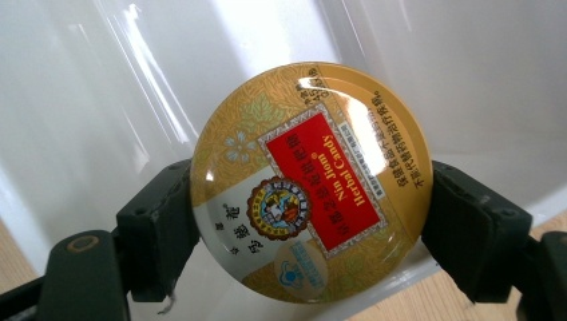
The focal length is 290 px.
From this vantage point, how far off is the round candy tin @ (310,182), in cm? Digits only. 7.9
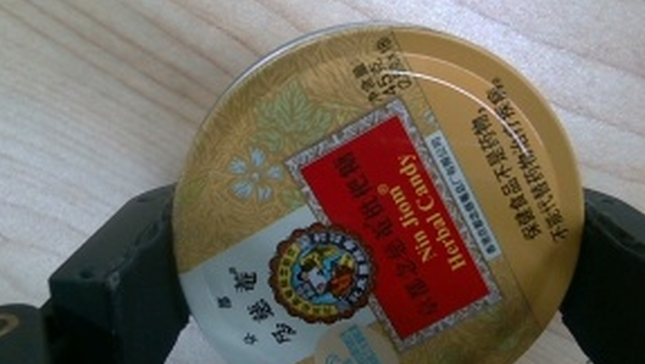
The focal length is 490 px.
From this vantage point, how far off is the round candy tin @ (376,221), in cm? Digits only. 7.4
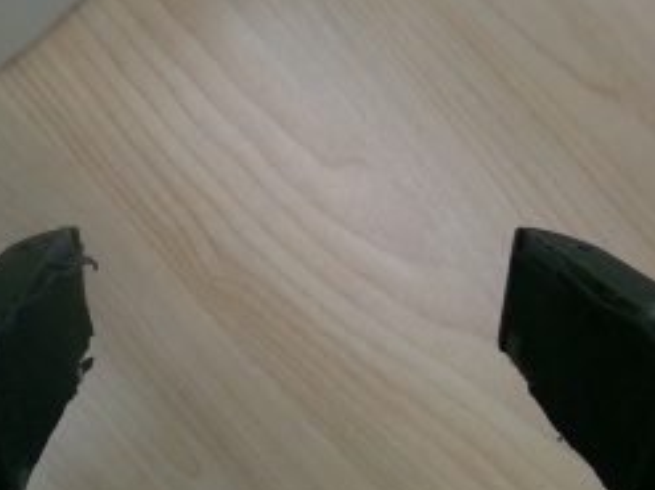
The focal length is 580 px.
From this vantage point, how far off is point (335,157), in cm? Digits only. 22.5
